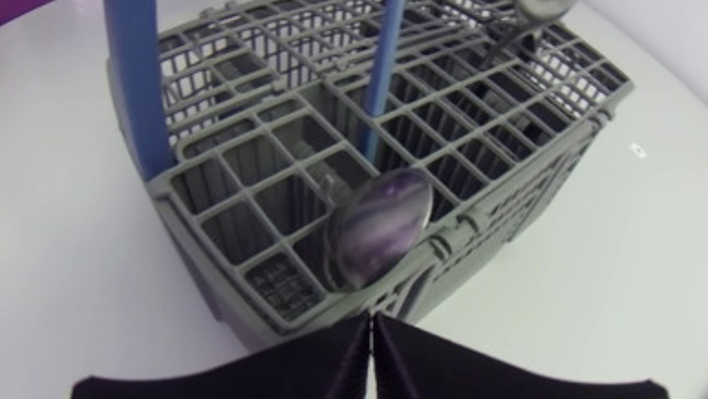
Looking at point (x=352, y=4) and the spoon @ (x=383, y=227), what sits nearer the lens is the spoon @ (x=383, y=227).
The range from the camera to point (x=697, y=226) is 285 millimetres.
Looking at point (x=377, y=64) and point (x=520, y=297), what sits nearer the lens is point (x=377, y=64).
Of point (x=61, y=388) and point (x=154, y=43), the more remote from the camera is point (x=61, y=388).
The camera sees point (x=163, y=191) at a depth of 110 millimetres.
